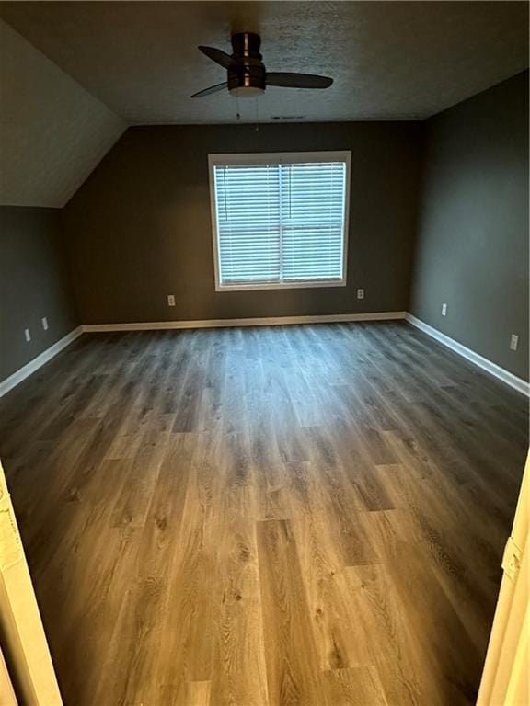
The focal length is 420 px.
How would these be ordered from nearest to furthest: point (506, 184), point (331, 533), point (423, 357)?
point (331, 533) < point (506, 184) < point (423, 357)

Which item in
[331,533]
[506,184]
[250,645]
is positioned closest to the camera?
[250,645]

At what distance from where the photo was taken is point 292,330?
5199 millimetres

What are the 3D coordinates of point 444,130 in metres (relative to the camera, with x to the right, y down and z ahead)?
(1.91, -2.37, 4.43)

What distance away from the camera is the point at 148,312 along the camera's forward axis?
211 inches

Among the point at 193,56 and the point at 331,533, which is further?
the point at 193,56

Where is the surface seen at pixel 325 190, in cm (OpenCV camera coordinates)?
(74, -200, 513)

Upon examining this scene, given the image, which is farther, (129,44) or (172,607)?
(129,44)

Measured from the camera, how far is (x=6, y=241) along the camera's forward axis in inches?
149

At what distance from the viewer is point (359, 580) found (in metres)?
1.67

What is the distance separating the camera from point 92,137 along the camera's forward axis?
4125mm

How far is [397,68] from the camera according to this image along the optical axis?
3055 mm

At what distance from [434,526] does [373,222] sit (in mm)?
4132

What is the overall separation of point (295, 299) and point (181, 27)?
11.2ft

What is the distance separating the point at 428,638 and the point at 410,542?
0.45 metres

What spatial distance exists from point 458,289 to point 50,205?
4453 mm

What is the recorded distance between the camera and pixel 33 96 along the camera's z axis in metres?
2.82

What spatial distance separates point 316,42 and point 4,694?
324 cm

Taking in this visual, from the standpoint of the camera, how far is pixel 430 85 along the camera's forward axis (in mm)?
3488

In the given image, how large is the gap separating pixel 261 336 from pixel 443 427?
2557 mm

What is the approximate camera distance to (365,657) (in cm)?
138

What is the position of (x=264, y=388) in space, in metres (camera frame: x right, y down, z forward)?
(0.00, 0.30, 3.55)

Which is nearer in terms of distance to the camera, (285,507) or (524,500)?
(524,500)
